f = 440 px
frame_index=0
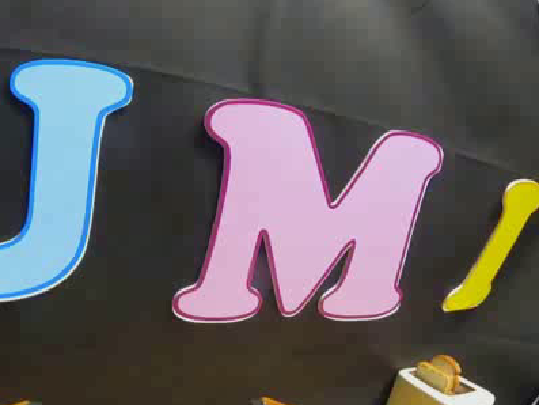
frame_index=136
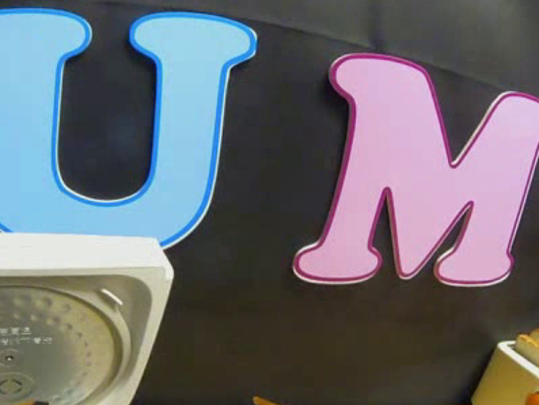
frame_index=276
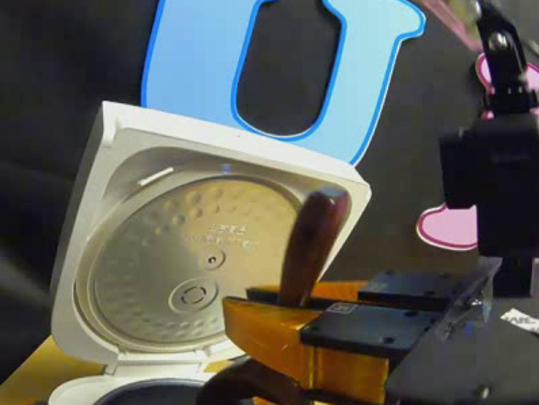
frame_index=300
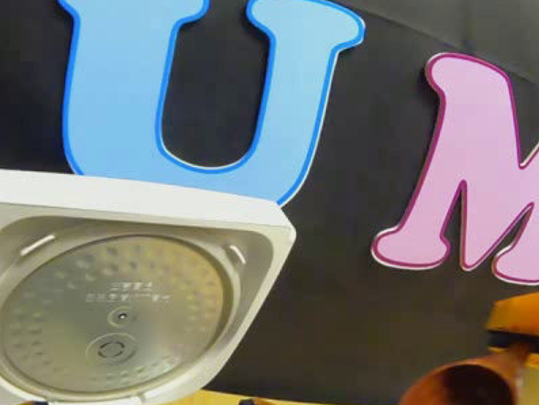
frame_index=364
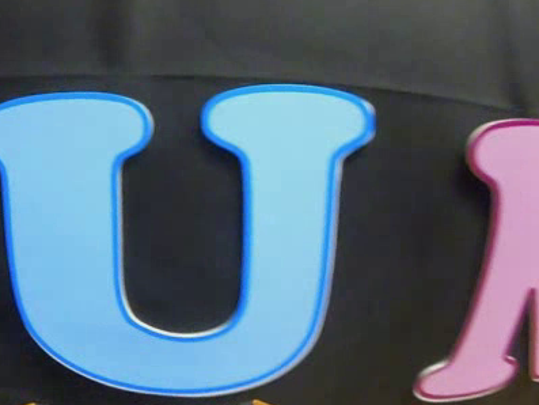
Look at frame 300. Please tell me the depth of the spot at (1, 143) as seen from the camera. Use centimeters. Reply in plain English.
The spot at (1, 143) has a depth from the camera of 42.9 cm.
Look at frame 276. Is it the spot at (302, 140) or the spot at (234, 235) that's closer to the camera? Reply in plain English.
Between the spot at (302, 140) and the spot at (234, 235), the lens is nearest to the spot at (234, 235).
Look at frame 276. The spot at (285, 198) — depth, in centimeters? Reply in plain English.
In camera coordinates, the spot at (285, 198) has a depth of 33.7 cm.
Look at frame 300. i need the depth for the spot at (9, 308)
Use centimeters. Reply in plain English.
In camera coordinates, the spot at (9, 308) has a depth of 24.1 cm.
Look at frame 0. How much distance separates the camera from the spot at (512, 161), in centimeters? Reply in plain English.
The estimated depth of the spot at (512, 161) from the camera is 64.0 cm.
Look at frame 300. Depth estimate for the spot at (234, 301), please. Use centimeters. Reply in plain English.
The spot at (234, 301) sits 35.0 cm from the camera.
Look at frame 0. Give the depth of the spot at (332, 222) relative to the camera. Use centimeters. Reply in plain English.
The spot at (332, 222) is at a depth of 56.2 cm.
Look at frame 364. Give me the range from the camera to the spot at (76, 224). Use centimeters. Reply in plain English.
In camera coordinates, the spot at (76, 224) has a depth of 33.9 cm.
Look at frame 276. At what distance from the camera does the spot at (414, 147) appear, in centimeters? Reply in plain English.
In camera coordinates, the spot at (414, 147) has a depth of 53.7 cm.
